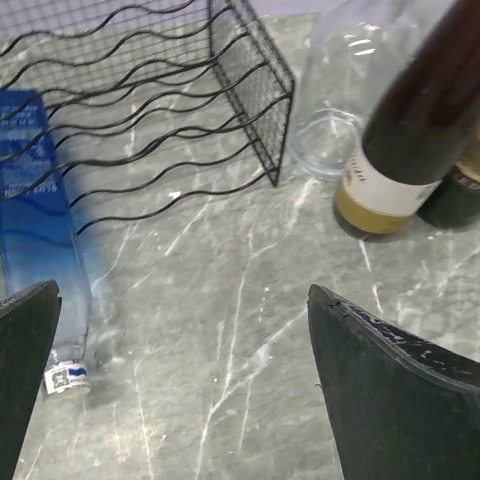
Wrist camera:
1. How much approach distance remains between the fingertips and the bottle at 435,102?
~0.163 meters
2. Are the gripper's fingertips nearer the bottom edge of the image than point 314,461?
No
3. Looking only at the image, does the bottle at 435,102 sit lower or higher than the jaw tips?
Higher
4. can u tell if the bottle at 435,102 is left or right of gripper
Right
